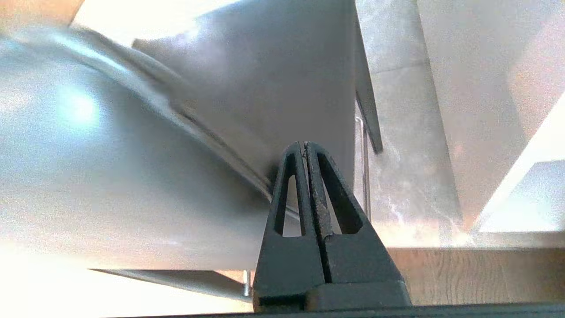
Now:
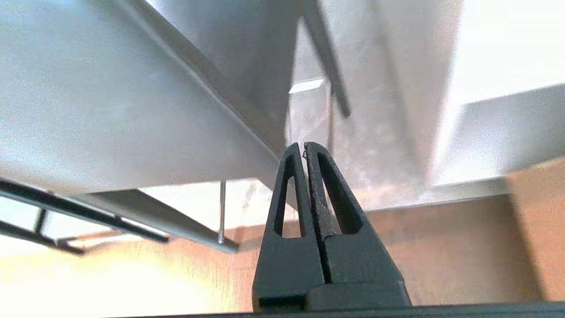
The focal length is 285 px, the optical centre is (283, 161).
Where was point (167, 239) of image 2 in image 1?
hidden
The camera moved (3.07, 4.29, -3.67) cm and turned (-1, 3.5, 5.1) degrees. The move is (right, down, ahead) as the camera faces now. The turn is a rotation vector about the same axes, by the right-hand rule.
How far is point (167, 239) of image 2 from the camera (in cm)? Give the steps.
Same point in image 1: hidden, so can't triangulate
Depth by eye ≈ 90.6 cm
